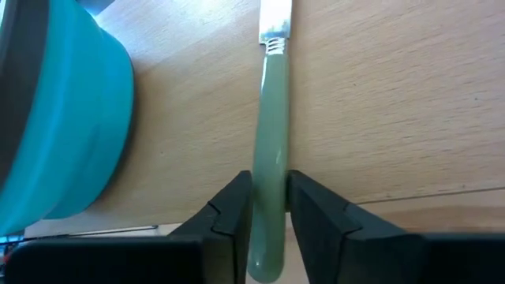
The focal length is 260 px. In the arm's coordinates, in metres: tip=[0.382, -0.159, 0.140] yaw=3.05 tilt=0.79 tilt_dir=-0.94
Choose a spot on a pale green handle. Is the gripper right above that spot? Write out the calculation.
Pale green handle: at (265, 263)
Spot straight below the gripper: (275, 184)
Gap right in the picture ~ 0.002 m
Gap up in the picture ~ -0.029 m
Picture right, in the arm's axes = (cos(yaw), sin(yaw)) = (cos(3.05), sin(3.05)) = (-0.996, 0.091)
Picture up, in the arm's axes = (-sin(yaw), cos(yaw)) = (-0.091, -0.996)
Move = gap right * picture right + gap up * picture up = 0.002 * (-0.996, 0.091) + (-0.029) * (-0.091, -0.996) = (0.001, 0.029) m
Target = tip + move = (0.382, -0.159) + (0.001, 0.029) = (0.383, -0.130) m
Distance to move = sqrt(0.001**2 + 0.029**2) = 0.029 m
Lined up (within 0.02 m)? 0.029 >= 0.02, so no
